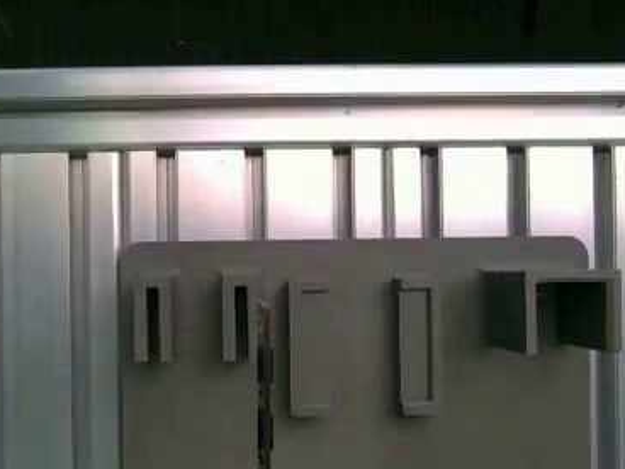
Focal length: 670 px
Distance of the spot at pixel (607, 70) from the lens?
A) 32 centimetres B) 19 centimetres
A)
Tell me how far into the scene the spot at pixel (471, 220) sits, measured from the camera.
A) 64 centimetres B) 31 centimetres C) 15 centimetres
B)
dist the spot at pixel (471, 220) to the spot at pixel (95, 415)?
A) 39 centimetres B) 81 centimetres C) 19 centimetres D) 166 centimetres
C)
